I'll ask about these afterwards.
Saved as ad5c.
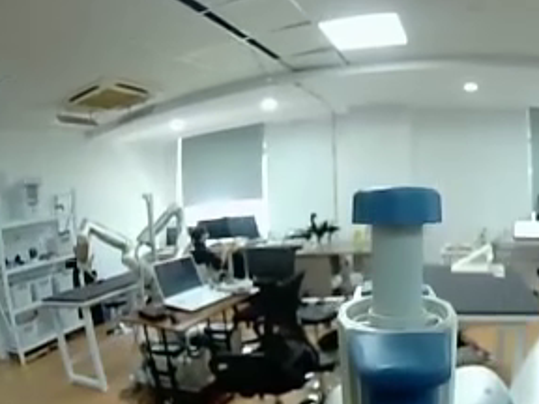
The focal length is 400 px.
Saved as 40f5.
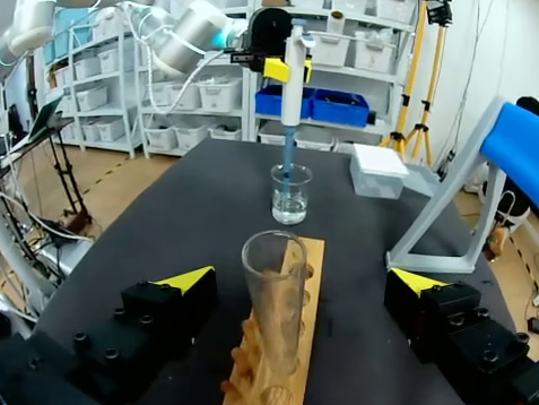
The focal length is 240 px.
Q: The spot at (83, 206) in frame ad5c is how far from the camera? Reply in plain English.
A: About 16.6ft from the camera.
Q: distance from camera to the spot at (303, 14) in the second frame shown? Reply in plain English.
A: Estimated at 4.2ft.
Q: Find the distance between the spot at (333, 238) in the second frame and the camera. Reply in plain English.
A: Looks like 1.2ft.
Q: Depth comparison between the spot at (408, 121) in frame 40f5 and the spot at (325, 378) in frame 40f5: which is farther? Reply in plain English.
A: The spot at (408, 121) in frame 40f5 is more distant.
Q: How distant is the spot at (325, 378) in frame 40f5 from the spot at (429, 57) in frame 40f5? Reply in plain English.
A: 7.9ft
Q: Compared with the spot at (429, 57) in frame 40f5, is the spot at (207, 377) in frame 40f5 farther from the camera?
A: nope
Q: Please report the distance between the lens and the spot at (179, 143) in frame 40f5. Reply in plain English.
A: It's about 7.0ft away.
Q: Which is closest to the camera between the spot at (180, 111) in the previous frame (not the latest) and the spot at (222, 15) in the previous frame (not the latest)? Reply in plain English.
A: The spot at (222, 15) in the previous frame (not the latest) is closest.
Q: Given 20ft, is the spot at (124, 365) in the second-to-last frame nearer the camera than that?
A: yep
